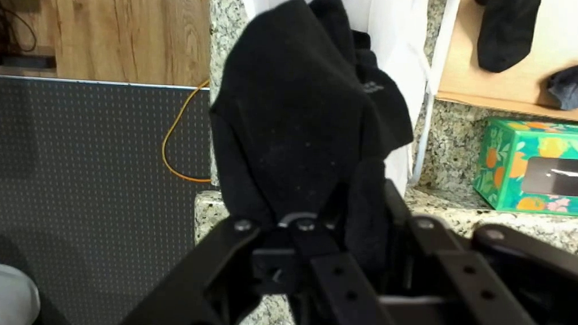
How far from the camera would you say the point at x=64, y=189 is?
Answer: 5.3 feet
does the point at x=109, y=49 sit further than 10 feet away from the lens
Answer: no
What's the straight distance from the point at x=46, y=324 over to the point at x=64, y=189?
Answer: 2.2 feet
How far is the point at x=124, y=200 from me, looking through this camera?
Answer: 5.3 feet
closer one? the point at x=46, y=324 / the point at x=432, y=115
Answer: the point at x=432, y=115
